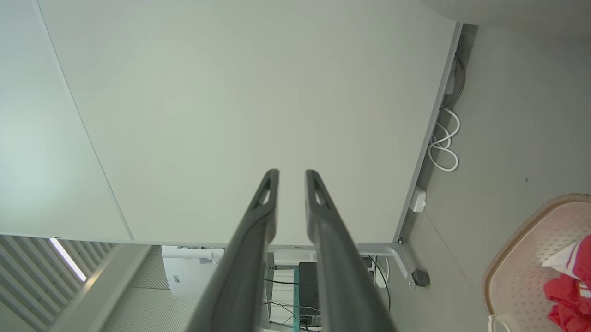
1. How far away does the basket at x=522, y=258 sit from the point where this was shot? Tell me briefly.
The distance between the lens and the basket at x=522, y=258 is 37.1 centimetres.
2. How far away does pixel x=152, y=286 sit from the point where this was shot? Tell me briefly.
The distance between the lens and pixel x=152, y=286 is 291.3 centimetres.
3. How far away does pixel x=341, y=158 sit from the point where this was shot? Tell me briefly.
The distance between the lens and pixel x=341, y=158 is 80.4 centimetres.
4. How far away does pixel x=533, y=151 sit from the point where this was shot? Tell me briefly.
The distance between the lens and pixel x=533, y=151 is 46.8 centimetres.
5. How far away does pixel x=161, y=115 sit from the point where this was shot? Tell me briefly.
The distance between the lens and pixel x=161, y=115 is 72.4 centimetres.
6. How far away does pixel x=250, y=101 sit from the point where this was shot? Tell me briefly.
The distance between the lens and pixel x=250, y=101 is 70.2 centimetres.
